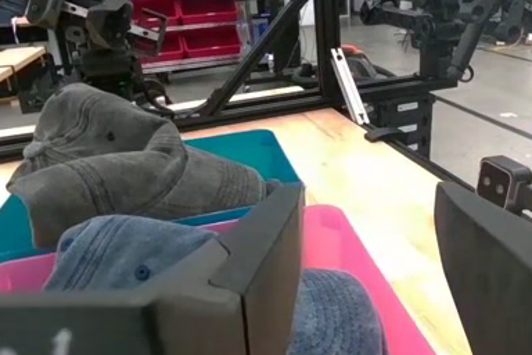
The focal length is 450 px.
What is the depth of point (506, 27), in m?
0.727
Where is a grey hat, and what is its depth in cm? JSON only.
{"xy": [110, 164], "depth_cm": 34.3}
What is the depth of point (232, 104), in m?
0.817
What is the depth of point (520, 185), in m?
0.428
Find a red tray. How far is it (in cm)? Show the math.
Location: (208, 42)
Edge pixels: (183, 44), (238, 39)
Apparent span = √((238 − 183)² + (44 − 39)²) = 55 px
Actual span ≈ 45.2 cm
Distance from the camera = focal length × actual span ÷ apparent span = 450 × 45.2 ÷ 55 = 369.8 cm
